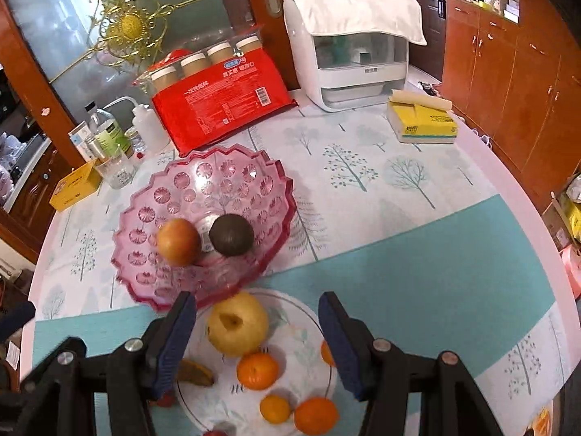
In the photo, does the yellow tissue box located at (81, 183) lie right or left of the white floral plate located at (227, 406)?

left

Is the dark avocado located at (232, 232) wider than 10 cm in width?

no

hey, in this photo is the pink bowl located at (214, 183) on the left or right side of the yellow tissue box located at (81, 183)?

right

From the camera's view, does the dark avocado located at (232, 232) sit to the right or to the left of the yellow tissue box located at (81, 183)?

right

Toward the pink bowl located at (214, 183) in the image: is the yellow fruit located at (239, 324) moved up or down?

up

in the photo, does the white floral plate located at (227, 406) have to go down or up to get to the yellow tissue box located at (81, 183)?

up

